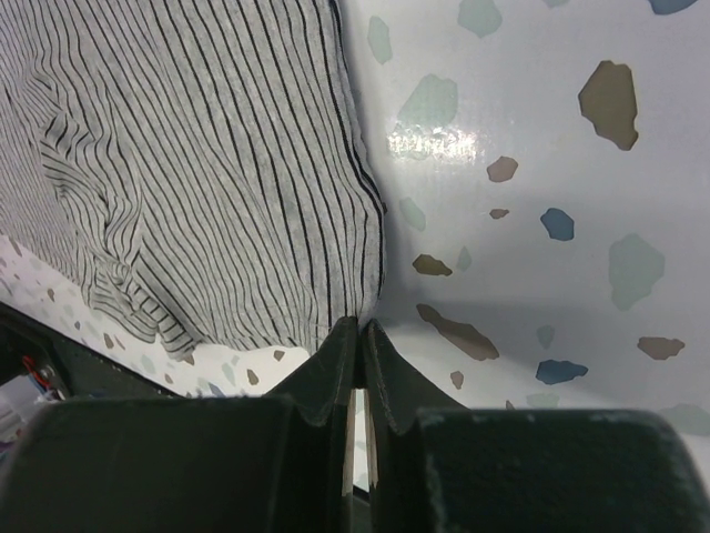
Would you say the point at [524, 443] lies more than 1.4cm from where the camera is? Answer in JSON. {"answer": true}
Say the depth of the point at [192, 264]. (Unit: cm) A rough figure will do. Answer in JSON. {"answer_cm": 20}
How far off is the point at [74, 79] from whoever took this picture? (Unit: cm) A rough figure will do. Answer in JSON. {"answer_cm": 19}
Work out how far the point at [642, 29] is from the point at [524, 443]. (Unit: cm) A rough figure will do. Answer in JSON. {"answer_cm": 10}
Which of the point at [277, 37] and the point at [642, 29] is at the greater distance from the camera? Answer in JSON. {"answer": "point at [277, 37]"}
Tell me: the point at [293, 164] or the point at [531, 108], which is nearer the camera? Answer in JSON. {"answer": "point at [531, 108]"}
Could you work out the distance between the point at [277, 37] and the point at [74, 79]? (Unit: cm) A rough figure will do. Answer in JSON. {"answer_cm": 12}
